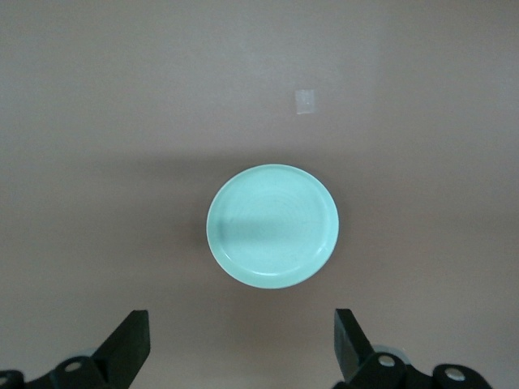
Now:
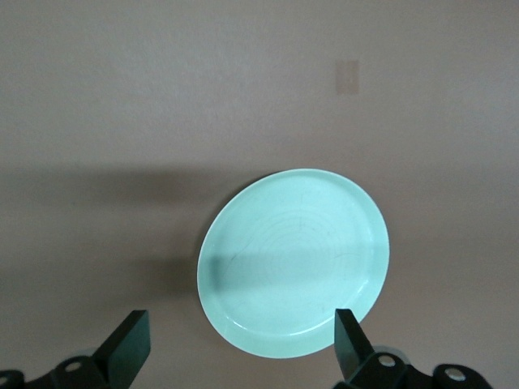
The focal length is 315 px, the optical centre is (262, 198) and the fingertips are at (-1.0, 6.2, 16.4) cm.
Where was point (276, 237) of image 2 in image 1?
[259, 208]
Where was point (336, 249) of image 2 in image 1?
[303, 218]
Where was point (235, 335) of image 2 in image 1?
[236, 271]
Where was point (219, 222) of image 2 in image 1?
[219, 197]
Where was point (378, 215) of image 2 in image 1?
[330, 197]
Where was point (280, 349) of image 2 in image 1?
[267, 283]
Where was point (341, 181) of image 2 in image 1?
[302, 173]
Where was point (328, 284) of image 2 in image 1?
[298, 241]
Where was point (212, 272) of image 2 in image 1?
[218, 228]
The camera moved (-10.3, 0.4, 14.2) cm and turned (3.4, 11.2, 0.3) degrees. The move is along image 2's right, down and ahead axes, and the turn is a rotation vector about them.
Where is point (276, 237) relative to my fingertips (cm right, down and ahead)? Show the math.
Match in image 1: (259, 208)
Lens distortion: small
With the camera's turn undone = (259, 208) rotated by (-3.4, -11.2, -0.3) degrees = (196, 227)
Parallax in x = 196 - 276 = -80 px
Pixels from centre = 196 - 262 = -66 px
Depth = (focal length × move right - pixels from centre × move ahead) / parallax = (315 × (-10.3) - (-66) × 14.2) / (-80) = (-3244.5 - (-937.2)) / (-80) = -2307.3 / (-80) = 28.8 cm
Right of the camera = (x - centre x) × depth / focal length = (276 - 262) × 28.8 / 315 = 1.3 cm
Down from the camera = (y - centre y) × depth / focal length = (237 - 198) × 28.8 / 315 = 3.6 cm
From the fingertips = (right, down, depth) - fingertips = (1.3, 3.6, 28.8) - (-1.0, 6.2, 16.4) = (2.3, -2.6, 12.4) cm
Between the fingers? no
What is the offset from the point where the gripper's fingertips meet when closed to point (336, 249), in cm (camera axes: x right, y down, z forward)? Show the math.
Match in image 1: (303, 218)
Lens distortion: small
With the camera's turn undone = (303, 218) rotated by (-3.4, -11.2, -0.3) degrees = (241, 237)
Parallax in x = 241 - 336 = -95 px
Pixels from centre = 241 - 262 = -21 px
Depth = (focal length × move right - pixels from centre × move ahead) / parallax = (315 × (-10.3) - (-21) × 14.2) / (-95) = (-3244.5 - (-298.2)) / (-95) = -2946.3 / (-95) = 31.0 cm
Right of the camera = (x - centre x) × depth / focal length = (336 - 262) × 31.0 / 315 = 7.3 cm
Down from the camera = (y - centre y) × depth / focal length = (249 - 198) × 31.0 / 315 = 5.0 cm
From the fingertips = (right, down, depth) - fingertips = (7.3, 5.0, 31.0) - (-1.0, 6.2, 16.4) = (8.3, -1.2, 14.6) cm
Between the fingers? no
